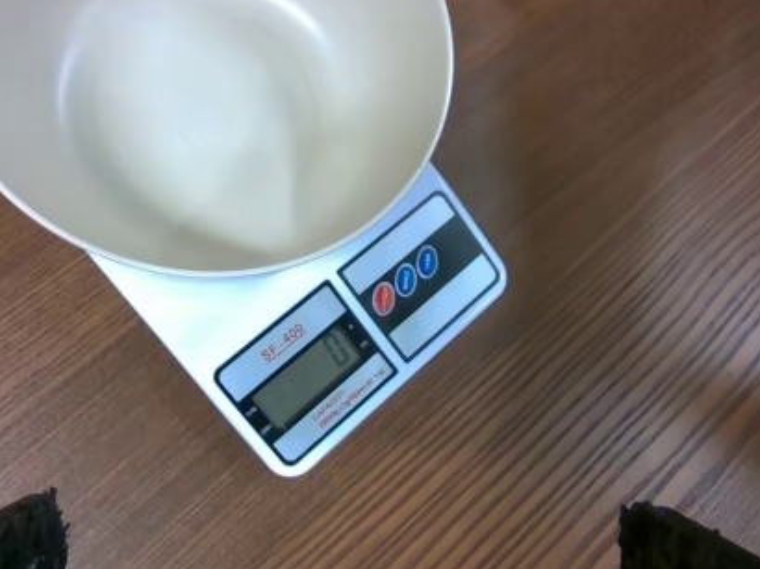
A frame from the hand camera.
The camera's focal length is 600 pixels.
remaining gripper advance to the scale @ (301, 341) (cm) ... 16.8
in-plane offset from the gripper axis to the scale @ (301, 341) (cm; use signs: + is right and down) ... -2.5, 5.6
